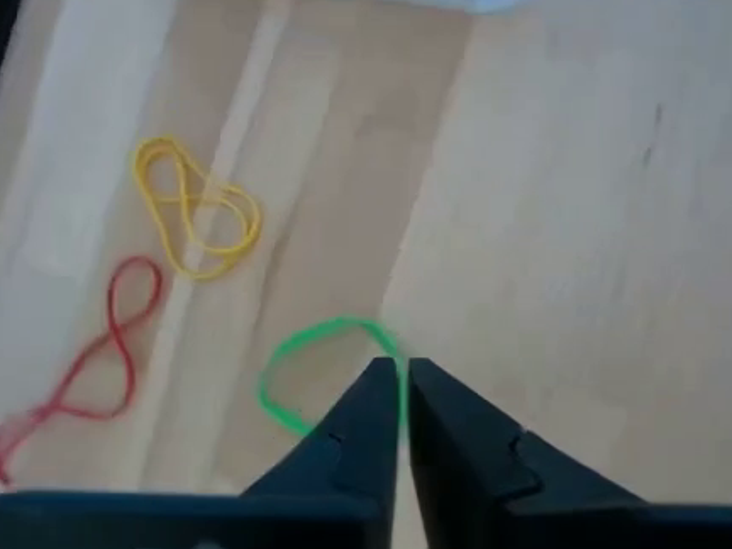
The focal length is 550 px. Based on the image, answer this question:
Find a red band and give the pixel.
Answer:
(77, 393)

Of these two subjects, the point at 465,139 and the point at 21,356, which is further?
the point at 21,356

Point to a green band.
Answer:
(316,354)

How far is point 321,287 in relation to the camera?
0.223 metres

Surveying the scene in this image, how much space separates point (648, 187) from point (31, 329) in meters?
0.276

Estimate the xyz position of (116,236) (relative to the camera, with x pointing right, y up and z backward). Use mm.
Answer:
(-118, 18, -252)

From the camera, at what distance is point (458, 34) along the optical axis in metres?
0.221

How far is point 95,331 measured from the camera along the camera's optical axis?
0.817ft

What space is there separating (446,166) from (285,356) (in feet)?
0.325

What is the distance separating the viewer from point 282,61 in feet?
0.787

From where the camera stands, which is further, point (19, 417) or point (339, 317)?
point (19, 417)

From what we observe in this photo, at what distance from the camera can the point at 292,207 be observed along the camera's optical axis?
23.0 cm

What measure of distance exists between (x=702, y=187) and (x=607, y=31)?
0.066 metres

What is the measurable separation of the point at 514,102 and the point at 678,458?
13.7 centimetres

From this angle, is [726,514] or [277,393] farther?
[277,393]

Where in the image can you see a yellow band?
(195, 217)

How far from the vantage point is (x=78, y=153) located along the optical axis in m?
0.264

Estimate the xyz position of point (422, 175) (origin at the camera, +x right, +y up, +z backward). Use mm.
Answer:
(22, 39, -218)

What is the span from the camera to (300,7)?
240 millimetres

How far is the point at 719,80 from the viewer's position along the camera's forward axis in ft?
0.639
